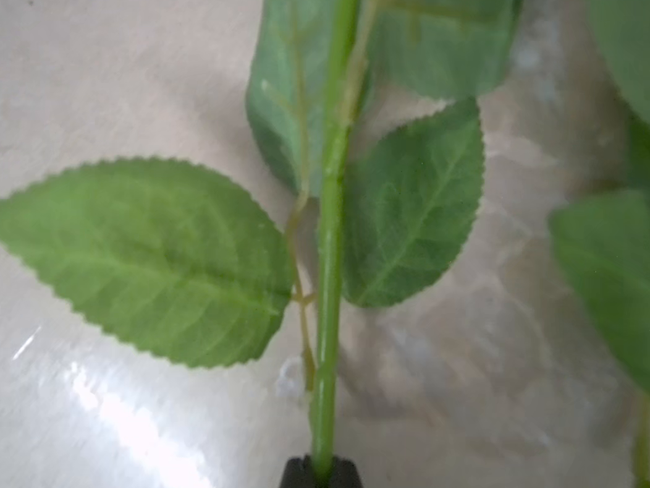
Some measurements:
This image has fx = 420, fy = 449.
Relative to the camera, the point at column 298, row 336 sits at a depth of 104 mm.
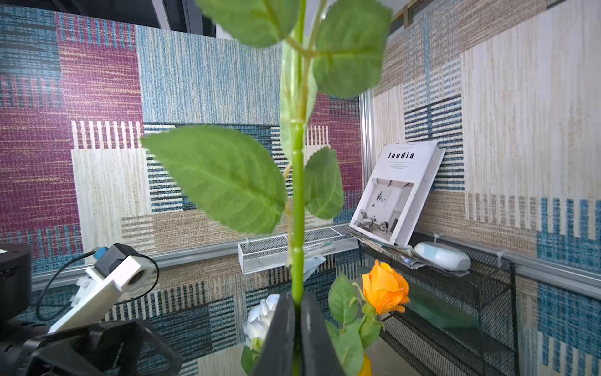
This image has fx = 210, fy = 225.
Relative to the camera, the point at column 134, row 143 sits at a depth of 518 mm.
